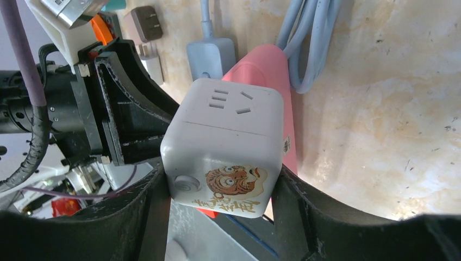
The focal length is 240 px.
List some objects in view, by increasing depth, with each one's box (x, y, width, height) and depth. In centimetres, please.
coiled light blue cable: [277, 0, 65, 94], 14.2 cm
pink power strip: [222, 44, 75, 131], 16.0 cm
light blue power plug: [186, 0, 50, 80], 22.6 cm

